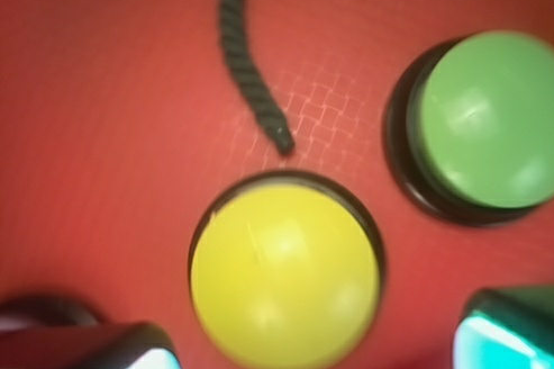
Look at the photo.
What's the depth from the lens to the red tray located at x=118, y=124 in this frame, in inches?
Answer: 6.8
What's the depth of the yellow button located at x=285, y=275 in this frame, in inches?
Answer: 5.2
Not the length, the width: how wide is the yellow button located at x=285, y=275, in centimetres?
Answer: 7.0
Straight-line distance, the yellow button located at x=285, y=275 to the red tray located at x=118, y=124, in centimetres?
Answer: 11.3
